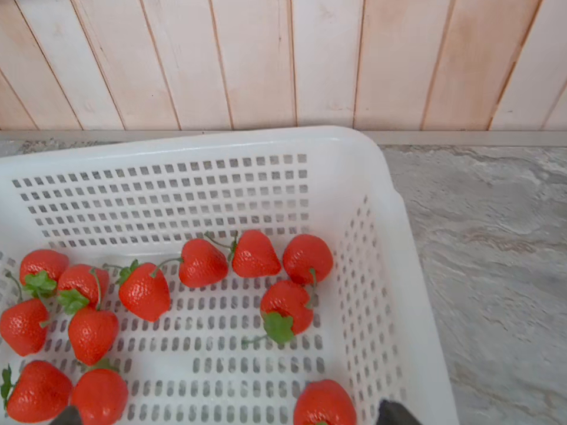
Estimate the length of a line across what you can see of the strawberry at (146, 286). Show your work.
Real size ≈ 3.9 cm
Edge pixels: (125, 306), (162, 273)
Size in the image = √((162 − 125)² + (306 − 273)²) = 50 px
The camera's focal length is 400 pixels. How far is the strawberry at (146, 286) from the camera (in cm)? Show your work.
Depth = focal length × real size ÷ size in the image = 400 × 3.9 ÷ 50 = 31.2 cm
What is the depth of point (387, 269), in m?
0.233
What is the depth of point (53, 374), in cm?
30.6
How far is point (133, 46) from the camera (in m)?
0.442
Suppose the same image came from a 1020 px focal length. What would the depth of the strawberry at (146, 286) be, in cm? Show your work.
Depth = focal length × real size ÷ size in the image = 1020 × 3.9 ÷ 50 = 79.6 cm
